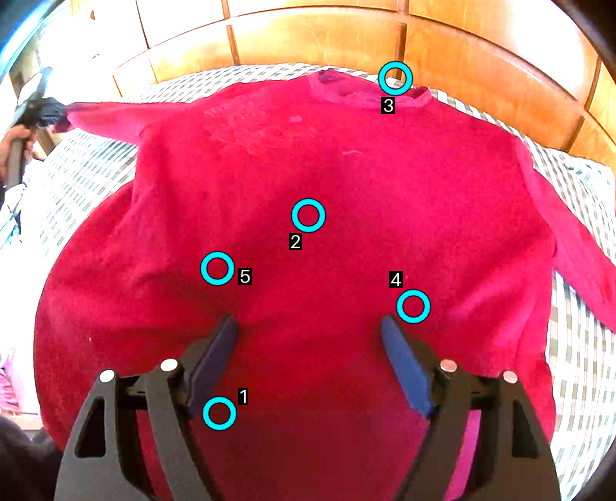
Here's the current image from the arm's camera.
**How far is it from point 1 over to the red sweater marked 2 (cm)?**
Around 11.5 centimetres

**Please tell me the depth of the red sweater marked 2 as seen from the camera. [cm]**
Around 13.4 centimetres

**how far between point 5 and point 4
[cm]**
Around 10.5 centimetres

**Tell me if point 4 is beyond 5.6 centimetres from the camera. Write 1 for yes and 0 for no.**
1

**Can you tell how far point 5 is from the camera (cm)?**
Around 12.2 centimetres

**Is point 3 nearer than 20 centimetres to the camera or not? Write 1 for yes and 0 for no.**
0

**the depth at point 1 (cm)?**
Around 8.8 centimetres

